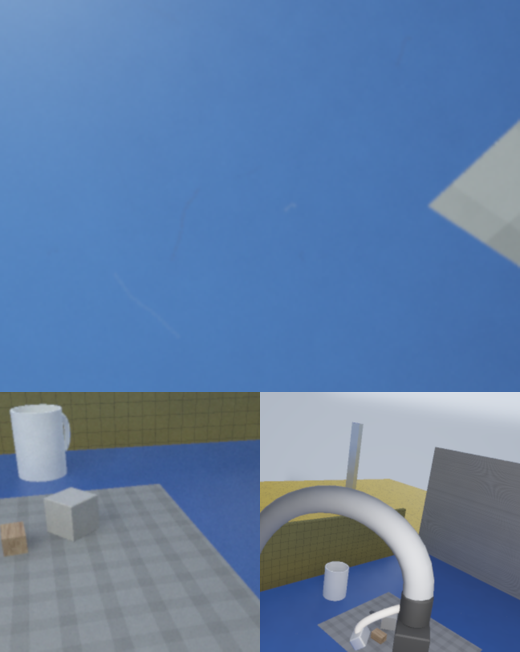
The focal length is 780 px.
the spot at pixel column 481, row 263 camera distance = 25.4 centimetres
range the spot at pixel column 502, row 203 to the spot at pixel column 255, row 195 = 7.5 centimetres
the spot at pixel column 481, row 263–the spot at pixel column 96, row 44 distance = 13.8 centimetres
